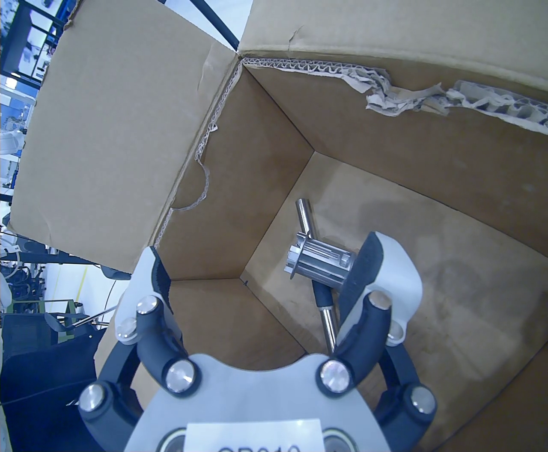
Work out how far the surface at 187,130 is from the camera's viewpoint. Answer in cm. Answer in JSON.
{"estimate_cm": 17.6}
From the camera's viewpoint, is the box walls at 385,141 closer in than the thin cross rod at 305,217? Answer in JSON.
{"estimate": true}
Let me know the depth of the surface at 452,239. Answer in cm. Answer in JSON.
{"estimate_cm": 18.5}
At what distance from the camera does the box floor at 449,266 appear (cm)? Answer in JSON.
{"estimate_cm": 18.3}
